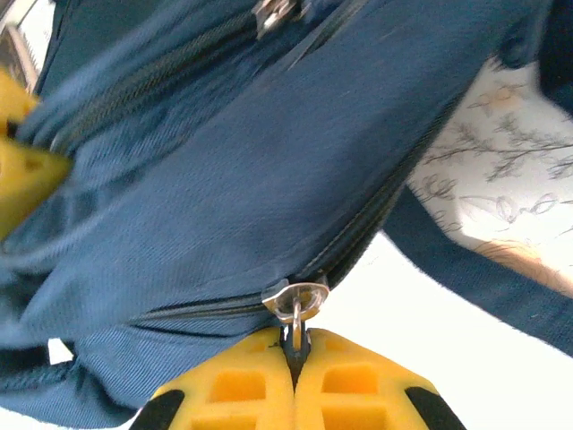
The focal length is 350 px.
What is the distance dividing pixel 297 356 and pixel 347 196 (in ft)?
0.121

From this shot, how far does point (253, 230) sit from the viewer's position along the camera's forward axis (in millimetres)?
78

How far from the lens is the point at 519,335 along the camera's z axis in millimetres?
163

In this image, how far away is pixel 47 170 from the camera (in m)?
0.111

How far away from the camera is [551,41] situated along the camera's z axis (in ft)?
0.537

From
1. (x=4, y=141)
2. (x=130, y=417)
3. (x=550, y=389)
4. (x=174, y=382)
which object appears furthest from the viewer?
(x=550, y=389)

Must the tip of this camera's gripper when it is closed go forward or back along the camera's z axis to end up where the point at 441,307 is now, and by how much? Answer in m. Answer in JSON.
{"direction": "forward", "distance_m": 0.085}

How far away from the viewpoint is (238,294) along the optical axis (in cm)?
8.5

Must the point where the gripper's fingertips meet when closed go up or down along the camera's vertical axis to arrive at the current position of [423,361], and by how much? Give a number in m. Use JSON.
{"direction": "down", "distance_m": 0.040}

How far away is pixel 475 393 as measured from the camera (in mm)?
168

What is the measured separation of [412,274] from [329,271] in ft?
0.377

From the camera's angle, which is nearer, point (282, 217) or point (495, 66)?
point (282, 217)

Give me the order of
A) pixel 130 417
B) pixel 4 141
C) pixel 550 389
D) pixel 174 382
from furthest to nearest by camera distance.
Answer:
pixel 550 389
pixel 130 417
pixel 4 141
pixel 174 382

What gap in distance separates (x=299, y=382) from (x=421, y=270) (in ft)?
0.446

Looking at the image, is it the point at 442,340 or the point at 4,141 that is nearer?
the point at 4,141

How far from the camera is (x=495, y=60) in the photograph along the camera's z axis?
17.8cm

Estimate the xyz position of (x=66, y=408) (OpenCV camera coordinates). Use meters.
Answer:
(-0.079, 0.069, 0.123)

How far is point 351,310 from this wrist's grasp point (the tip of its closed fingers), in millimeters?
113

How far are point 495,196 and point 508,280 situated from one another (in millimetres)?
41

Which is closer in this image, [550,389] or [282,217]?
[282,217]

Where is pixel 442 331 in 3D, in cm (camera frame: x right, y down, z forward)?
(7.8, 6.0, 17.7)

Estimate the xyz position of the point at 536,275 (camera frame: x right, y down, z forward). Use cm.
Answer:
(11.6, 2.8, 16.2)

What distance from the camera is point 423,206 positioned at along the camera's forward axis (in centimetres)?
18.7

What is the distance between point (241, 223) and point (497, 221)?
0.147m

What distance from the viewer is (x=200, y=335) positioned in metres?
0.098

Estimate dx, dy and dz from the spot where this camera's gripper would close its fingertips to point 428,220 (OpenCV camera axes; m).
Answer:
(0.073, -0.032, 0.092)
